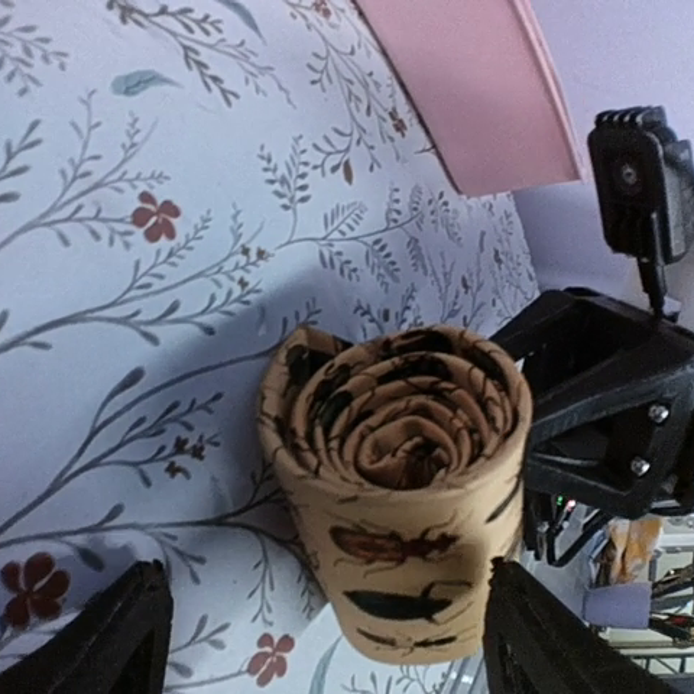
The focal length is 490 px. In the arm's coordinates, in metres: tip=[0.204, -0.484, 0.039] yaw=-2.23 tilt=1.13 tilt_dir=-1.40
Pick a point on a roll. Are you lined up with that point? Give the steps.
Roll: at (393, 434)
Where the gripper would land if lowered vertically: (217, 570)
Gap right in the image ≈ 0.019 m
Gap up in the image ≈ 0.034 m
Image right, in the arm's axes = (cos(yaw), sin(yaw)) = (cos(-2.23), sin(-2.23)) = (-0.612, -0.790)
Image up, in the arm's axes = (-sin(yaw), cos(yaw)) = (0.790, -0.612)
Move = gap right · image right + gap up · image up = 0.019 · (-0.612, -0.790) + 0.034 · (0.790, -0.612) = (0.015, -0.036) m
Goal = tip + move = (0.204, -0.484) + (0.015, -0.036) = (0.219, -0.520) m
Length of the move = √(0.015² + (-0.036)²) = 0.039 m
Lined up (within 0.02 m)? 0.039 ≥ 0.02, so no
